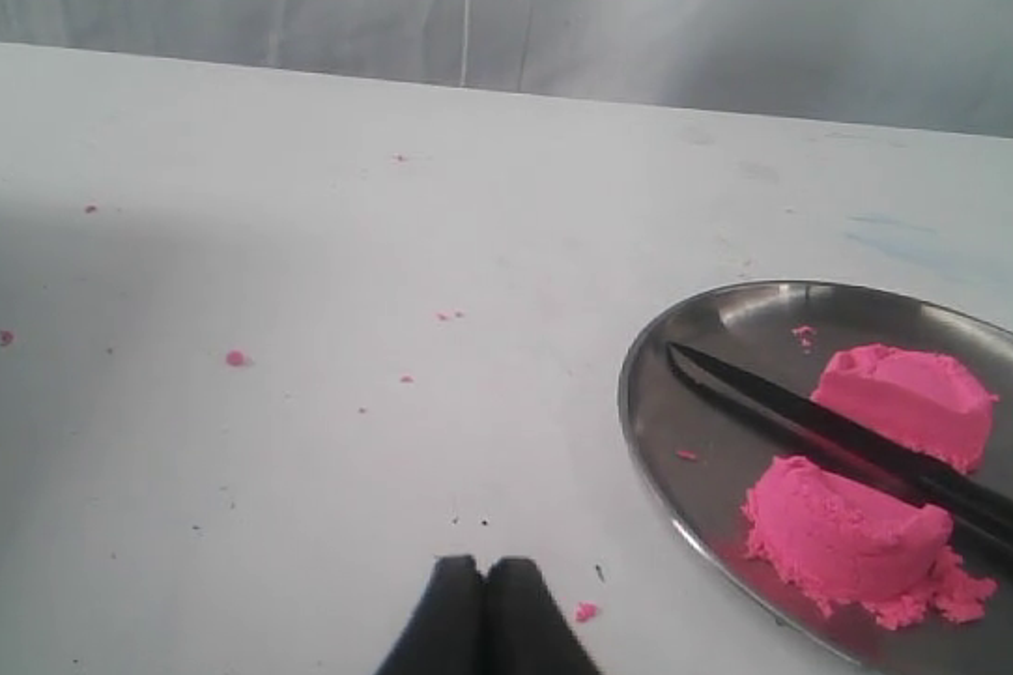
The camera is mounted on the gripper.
The physical width of the pink dough at pixel (922, 401) comes out to 4 centimeters.
